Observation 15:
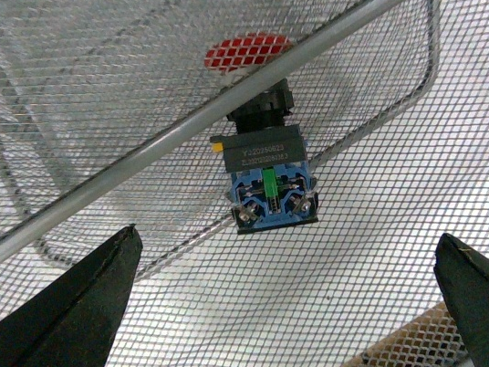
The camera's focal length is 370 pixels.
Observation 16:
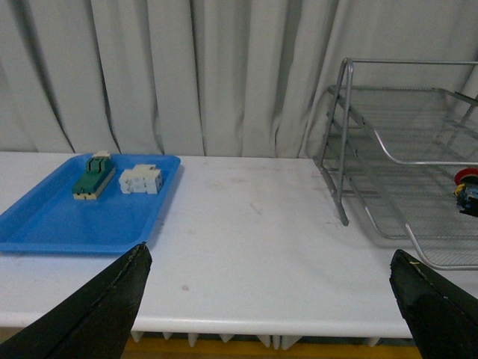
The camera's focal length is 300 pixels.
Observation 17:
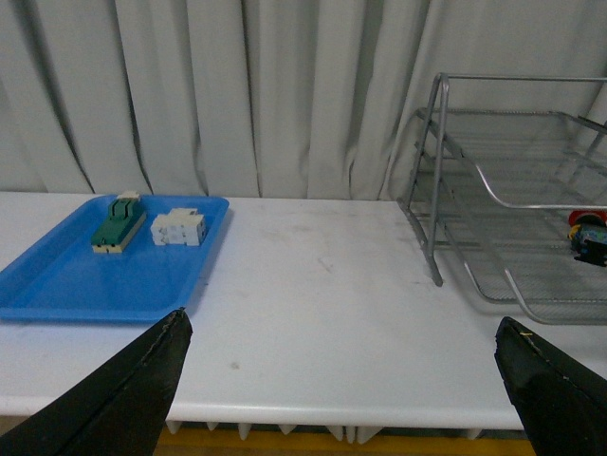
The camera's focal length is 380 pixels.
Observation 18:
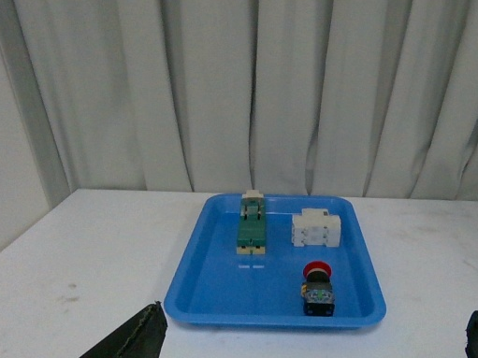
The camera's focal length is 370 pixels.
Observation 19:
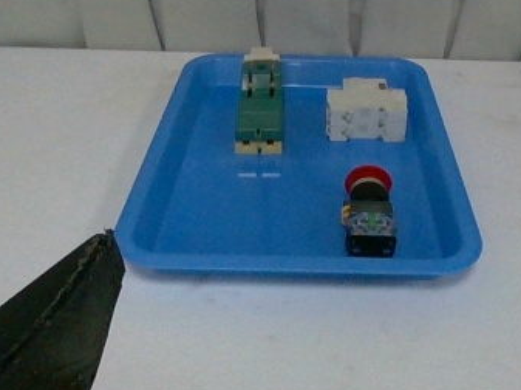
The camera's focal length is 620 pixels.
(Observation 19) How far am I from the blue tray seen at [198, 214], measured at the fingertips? 42.2 cm
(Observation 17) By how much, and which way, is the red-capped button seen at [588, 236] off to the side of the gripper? right: 31.3 cm
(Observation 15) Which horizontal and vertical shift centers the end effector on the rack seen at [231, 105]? left: 1.4 cm / up: 2.6 cm
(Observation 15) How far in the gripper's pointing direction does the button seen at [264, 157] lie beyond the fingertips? 4.7 cm
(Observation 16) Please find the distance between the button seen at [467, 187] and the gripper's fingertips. 43.8 cm
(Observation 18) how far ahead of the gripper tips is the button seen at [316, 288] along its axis 28.8 cm
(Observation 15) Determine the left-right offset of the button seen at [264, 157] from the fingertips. left: 0.3 cm
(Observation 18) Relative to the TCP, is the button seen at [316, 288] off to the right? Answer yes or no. yes
